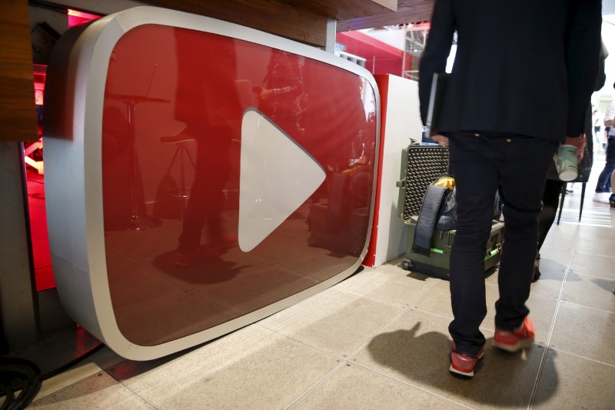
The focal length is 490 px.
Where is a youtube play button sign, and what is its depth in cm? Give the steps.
Location: (200, 176)
Opposite edges: (52, 262), (372, 78)
Apparent span = sqrt((372 - 52)^2 + (262 - 78)^2) = 369 px
True span: about 118.9 cm
Depth = focal length * true span / apparent span = 490 * 118.9 / 369 = 157.9 cm
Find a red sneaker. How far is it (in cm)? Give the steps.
Location: (515, 337)
Opposite edges: (493, 345), (533, 330)
Apparent span = sqrt((533 - 493)^2 + (345 - 330)^2) = 43 px
True span: about 14.4 cm
Depth = focal length * true span / apparent span = 490 * 14.4 / 43 = 164.1 cm
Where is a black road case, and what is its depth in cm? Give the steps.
Location: (411, 204)
Opposite edges: (407, 147), (447, 278)
Apparent span = sqrt((447 - 407)^2 + (278 - 147)^2) = 137 px
True span: about 71.3 cm
Depth = focal length * true span / apparent span = 490 * 71.3 / 137 = 255.0 cm
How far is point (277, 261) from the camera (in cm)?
190.5
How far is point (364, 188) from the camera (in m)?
2.333
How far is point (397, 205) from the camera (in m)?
2.580
